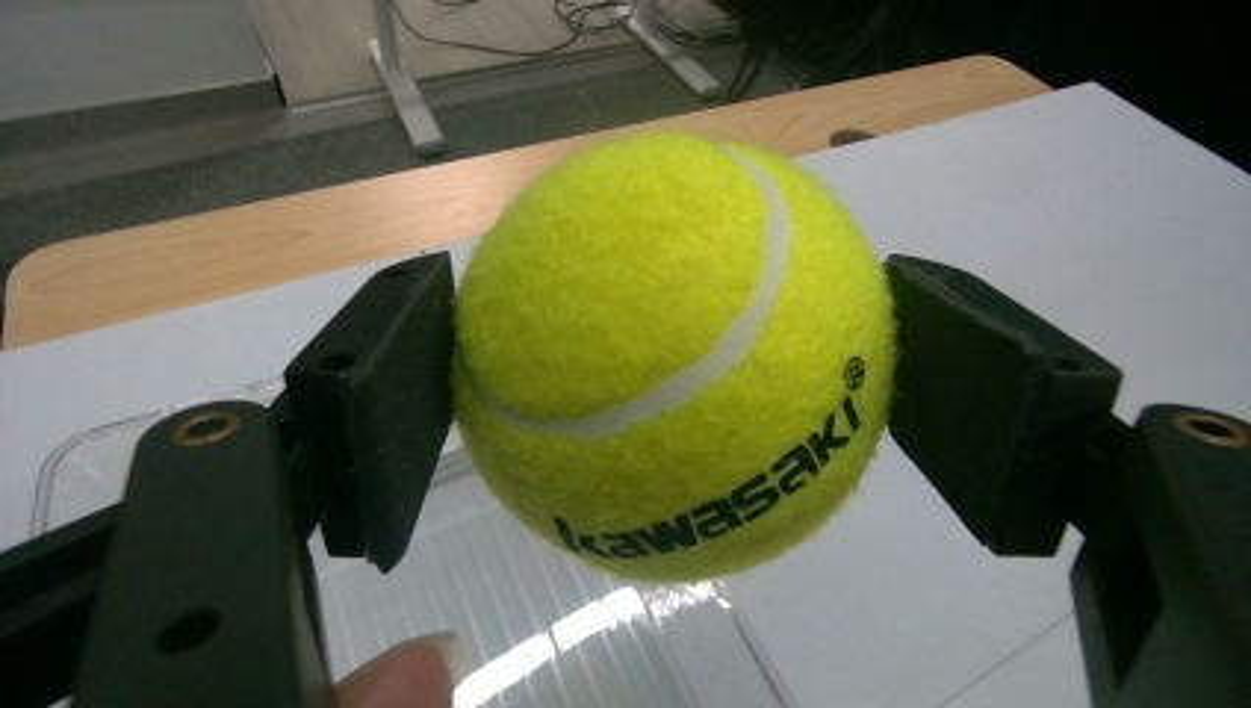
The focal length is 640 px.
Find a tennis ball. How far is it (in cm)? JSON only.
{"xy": [674, 358], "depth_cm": 6.3}
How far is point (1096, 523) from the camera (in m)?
0.07
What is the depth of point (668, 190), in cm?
6.9
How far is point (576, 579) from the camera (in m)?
0.24
